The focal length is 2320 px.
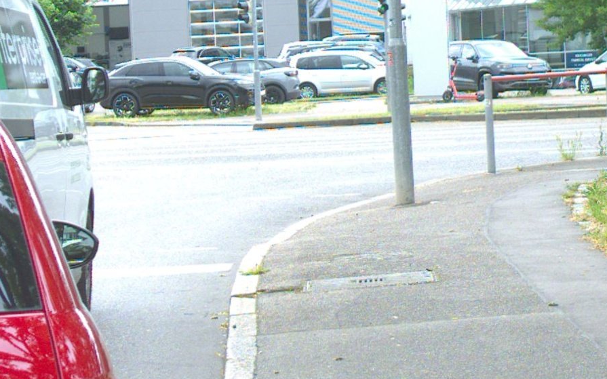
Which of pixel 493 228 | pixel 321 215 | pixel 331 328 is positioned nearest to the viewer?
pixel 331 328

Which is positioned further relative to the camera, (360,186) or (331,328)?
(360,186)

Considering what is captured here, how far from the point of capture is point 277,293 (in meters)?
13.7

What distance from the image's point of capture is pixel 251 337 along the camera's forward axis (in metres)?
12.0

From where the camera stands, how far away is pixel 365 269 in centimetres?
1428

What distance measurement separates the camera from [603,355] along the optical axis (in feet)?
34.4

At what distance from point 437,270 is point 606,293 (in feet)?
6.06

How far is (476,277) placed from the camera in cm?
1365

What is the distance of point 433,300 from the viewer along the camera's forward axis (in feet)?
42.0

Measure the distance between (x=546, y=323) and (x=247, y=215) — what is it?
29.6ft

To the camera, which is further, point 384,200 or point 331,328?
point 384,200

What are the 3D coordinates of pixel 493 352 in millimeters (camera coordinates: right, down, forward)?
(871, 744, 10704)

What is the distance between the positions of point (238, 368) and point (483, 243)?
4583 mm

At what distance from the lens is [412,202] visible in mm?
21020

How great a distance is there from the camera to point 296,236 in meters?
18.6

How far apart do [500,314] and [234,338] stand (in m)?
1.54

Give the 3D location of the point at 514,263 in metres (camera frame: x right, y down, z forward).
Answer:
(1.29, 0.45, 14.22)

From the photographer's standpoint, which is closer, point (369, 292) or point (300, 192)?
point (369, 292)

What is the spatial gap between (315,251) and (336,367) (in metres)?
5.54

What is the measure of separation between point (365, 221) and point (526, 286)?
613cm

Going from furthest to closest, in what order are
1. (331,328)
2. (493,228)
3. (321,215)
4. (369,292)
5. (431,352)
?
(321,215), (493,228), (369,292), (331,328), (431,352)

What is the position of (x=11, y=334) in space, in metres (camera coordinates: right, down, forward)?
(-0.54, 0.27, 4.31)

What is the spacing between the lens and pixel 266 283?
14.3 metres
